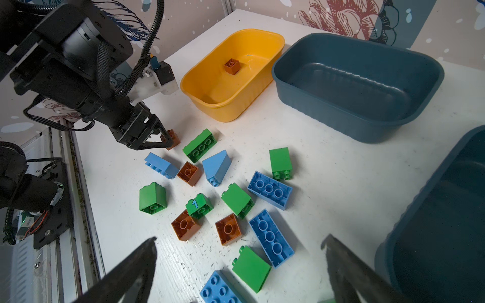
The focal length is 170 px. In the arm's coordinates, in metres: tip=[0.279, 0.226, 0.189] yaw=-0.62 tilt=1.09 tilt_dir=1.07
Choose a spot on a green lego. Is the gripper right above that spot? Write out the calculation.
Green lego: at (251, 268)
Going straight down, the gripper lands at: (266, 261)
Offset right in the image ≈ -0.020 m
Offset up in the image ≈ -0.007 m
Image right, in the arm's axes = (cos(yaw), sin(yaw)) = (cos(-0.62), sin(-0.62)) = (0.814, -0.581)
Image up, in the arm's axes = (-sin(yaw), cos(yaw)) = (0.581, 0.814)
Move = offset right * image right + offset up * image up = -0.020 * (0.814, -0.581) + (-0.007) * (0.581, 0.814) = (-0.020, 0.006) m
Target = tip + move = (0.279, 0.226) + (-0.020, 0.006) = (0.259, 0.232) m
Length of the move = sqrt((-0.020)^2 + 0.006^2) = 0.021 m
Lined up (within 0.02 m)? 0.021 >= 0.02, so no
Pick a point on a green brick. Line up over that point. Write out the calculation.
Green brick: at (152, 193)
Going straight down, the gripper lands at: (266, 261)
Offset right in the image ≈ -0.193 m
Offset up in the image ≈ 0.100 m
Image right, in the arm's axes = (cos(yaw), sin(yaw)) = (cos(-0.62), sin(-0.62)) = (0.814, -0.581)
Image up, in the arm's axes = (-sin(yaw), cos(yaw)) = (0.581, 0.814)
Move = offset right * image right + offset up * image up = -0.193 * (0.814, -0.581) + 0.100 * (0.581, 0.814) = (-0.099, 0.194) m
Target = tip + move = (0.279, 0.226) + (-0.099, 0.194) = (0.180, 0.420) m
Length of the move = sqrt((-0.099)^2 + 0.194^2) = 0.218 m
Lined up to begin with (within 0.02 m)? 0.218 >= 0.02, so no
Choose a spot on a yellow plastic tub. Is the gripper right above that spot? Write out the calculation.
Yellow plastic tub: at (221, 94)
Going straight down, the gripper lands at: (266, 261)
Offset right in the image ≈ -0.086 m
Offset up in the image ≈ 0.343 m
Image right, in the arm's axes = (cos(yaw), sin(yaw)) = (cos(-0.62), sin(-0.62)) = (0.814, -0.581)
Image up, in the arm's axes = (-sin(yaw), cos(yaw)) = (0.581, 0.814)
Move = offset right * image right + offset up * image up = -0.086 * (0.814, -0.581) + 0.343 * (0.581, 0.814) = (0.129, 0.329) m
Target = tip + move = (0.279, 0.226) + (0.129, 0.329) = (0.408, 0.555) m
Length of the move = sqrt(0.129^2 + 0.329^2) = 0.353 m
Lined up (within 0.02 m)? 0.353 >= 0.02, so no
